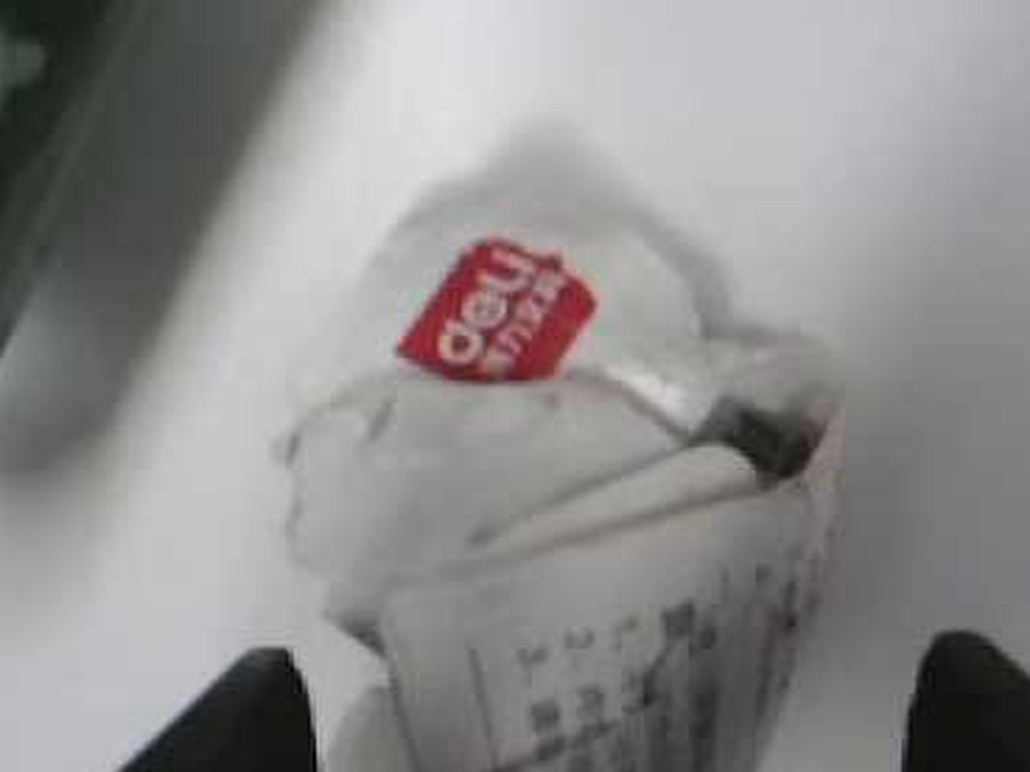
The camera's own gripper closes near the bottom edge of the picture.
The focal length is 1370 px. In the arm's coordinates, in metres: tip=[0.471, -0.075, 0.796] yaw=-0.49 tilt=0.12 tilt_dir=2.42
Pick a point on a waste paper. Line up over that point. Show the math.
Waste paper: at (566, 655)
Going straight down, the gripper lands at: (614, 751)
Gap right in the picture ≈ -0.003 m
Gap up in the picture ≈ 0.014 m
Picture right, in the arm's axes = (cos(yaw), sin(yaw)) = (cos(-0.49), sin(-0.49)) = (0.882, -0.471)
Picture up, in the arm's axes = (-sin(yaw), cos(yaw)) = (0.471, 0.882)
Move = gap right · picture right + gap up · picture up = -0.003 · (0.882, -0.471) + 0.014 · (0.471, 0.882) = (0.004, 0.014) m
Target = tip + move = (0.471, -0.075) + (0.004, 0.014) = (0.475, -0.061) m
Length of the move = √(0.004² + 0.014²) = 0.015 m
Lined up before moving (within 0.02 m)? 0.015 < 0.02, so yes
